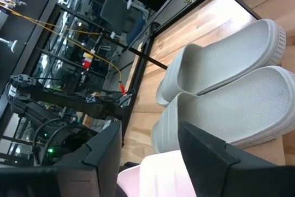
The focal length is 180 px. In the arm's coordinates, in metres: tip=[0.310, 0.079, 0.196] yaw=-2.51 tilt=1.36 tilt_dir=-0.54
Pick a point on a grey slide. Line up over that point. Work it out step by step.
Grey slide: pixel (236, 104)
Going straight down, the gripper lands at: (281, 168)
Error right in the picture ≈ -0.013 m
Error up in the picture ≈ 0.087 m
Picture right, in the arm's axes = (cos(yaw), sin(yaw)) = (cos(-2.51), sin(-2.51)) = (-0.807, -0.590)
Picture up, in the arm's axes = (-sin(yaw), cos(yaw)) = (0.590, -0.807)
Move = error right × picture right + error up × picture up = -0.013 × (-0.807, -0.590) + 0.087 × (0.590, -0.807) = (0.062, -0.063) m
Target = tip + move = (0.310, 0.079) + (0.062, -0.063) = (0.372, 0.016) m
Distance to move = √(0.062² + (-0.063)²) = 0.088 m
Lined up already (within 0.02 m)? 0.088 ≥ 0.02, so no
